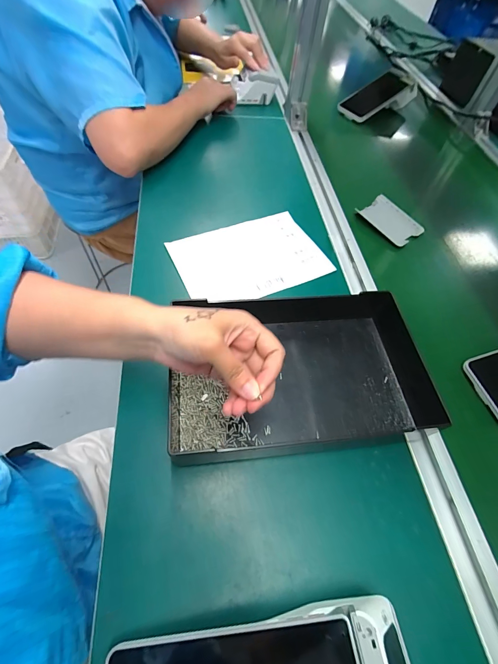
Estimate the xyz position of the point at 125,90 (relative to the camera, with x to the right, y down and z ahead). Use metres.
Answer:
(-0.189, -0.371, 0.482)

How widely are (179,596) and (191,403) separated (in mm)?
155

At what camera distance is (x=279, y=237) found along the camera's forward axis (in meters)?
0.490

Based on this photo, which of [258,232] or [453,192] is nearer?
[258,232]

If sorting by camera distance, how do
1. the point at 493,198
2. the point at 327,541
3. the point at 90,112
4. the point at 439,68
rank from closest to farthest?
1. the point at 327,541
2. the point at 90,112
3. the point at 493,198
4. the point at 439,68

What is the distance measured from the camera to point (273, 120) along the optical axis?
2.336 ft

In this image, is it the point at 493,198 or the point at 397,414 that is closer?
the point at 397,414

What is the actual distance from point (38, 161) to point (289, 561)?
2.943ft

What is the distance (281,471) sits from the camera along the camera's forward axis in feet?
1.003

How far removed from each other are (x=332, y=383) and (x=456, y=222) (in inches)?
37.84

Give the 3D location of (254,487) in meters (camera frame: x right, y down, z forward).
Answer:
(0.005, 0.146, 0.297)

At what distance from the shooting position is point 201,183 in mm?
628

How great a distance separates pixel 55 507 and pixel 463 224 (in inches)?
48.19

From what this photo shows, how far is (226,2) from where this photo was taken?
4.382 feet

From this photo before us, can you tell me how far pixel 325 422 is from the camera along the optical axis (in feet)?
1.061

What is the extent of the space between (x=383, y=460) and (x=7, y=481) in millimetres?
315

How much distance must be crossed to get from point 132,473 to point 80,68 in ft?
1.852

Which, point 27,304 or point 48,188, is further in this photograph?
point 48,188

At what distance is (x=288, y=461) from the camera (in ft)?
1.015

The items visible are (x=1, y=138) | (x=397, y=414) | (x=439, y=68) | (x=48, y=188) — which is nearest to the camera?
(x=397, y=414)

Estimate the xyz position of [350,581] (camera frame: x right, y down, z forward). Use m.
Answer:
(0.084, 0.207, 0.260)

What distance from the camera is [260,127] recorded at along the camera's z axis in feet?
2.269

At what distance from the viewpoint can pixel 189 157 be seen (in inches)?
24.52
